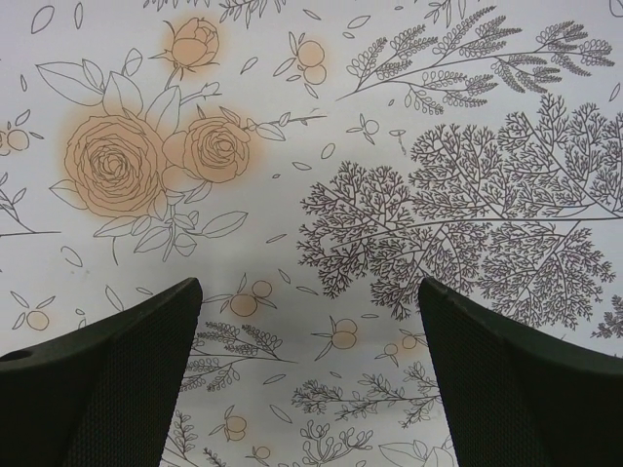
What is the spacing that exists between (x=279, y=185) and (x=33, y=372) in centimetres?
11.0

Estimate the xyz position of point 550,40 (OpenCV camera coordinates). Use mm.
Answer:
(95, -77, 152)

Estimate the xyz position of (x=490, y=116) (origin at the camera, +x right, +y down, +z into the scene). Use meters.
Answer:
(0.074, -0.048, 0.156)

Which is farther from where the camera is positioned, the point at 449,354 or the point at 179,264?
the point at 179,264

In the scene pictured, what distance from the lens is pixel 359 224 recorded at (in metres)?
0.162

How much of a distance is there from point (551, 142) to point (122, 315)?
17.3 cm

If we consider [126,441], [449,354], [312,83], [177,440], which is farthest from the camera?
[177,440]

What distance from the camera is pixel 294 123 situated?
15.3 centimetres

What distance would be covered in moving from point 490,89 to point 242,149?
10.3cm

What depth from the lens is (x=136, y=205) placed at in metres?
0.156

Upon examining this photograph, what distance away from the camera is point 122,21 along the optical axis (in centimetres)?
14.3

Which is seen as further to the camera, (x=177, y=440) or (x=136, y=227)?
(x=177, y=440)

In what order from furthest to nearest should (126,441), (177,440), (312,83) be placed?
1. (177,440)
2. (312,83)
3. (126,441)

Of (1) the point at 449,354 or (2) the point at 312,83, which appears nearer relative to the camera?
(1) the point at 449,354

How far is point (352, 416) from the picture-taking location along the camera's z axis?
0.180 m

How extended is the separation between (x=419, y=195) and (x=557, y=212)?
0.062 meters

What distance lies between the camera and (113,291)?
0.163 m

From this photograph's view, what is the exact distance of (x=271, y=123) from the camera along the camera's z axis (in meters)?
0.153

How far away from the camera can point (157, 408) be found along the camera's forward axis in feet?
0.354

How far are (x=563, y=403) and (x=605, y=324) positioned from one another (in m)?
0.151

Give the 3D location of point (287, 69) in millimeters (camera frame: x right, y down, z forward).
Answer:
(-9, -64, 149)

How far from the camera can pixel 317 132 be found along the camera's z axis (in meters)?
0.154

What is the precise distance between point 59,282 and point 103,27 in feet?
0.339
